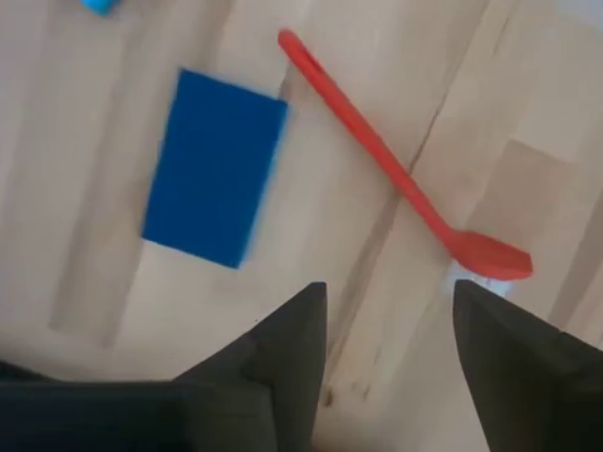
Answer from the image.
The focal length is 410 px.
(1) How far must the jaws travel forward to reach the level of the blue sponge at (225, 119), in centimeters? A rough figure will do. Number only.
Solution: 14
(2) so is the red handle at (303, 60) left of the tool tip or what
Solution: yep
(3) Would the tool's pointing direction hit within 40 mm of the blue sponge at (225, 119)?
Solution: nope
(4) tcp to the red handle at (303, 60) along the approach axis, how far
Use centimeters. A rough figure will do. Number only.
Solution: 15
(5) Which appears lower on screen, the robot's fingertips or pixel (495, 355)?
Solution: pixel (495, 355)
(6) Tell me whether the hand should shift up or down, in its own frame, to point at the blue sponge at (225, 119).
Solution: up
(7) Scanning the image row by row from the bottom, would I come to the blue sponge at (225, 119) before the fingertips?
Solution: nope
